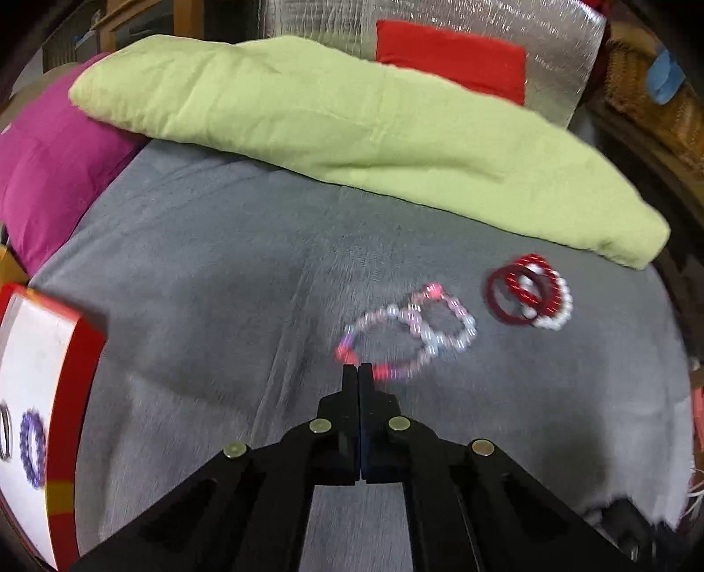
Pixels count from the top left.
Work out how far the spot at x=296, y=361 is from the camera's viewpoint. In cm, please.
14.6

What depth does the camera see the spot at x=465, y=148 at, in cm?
20.5

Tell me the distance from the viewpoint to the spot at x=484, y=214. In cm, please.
22.9

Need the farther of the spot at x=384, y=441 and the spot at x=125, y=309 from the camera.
spot at x=125, y=309

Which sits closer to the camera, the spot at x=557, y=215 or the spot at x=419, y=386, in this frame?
spot at x=419, y=386

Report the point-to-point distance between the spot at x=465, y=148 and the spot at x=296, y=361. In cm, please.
23.0

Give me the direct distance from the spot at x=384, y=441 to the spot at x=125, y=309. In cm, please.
19.3

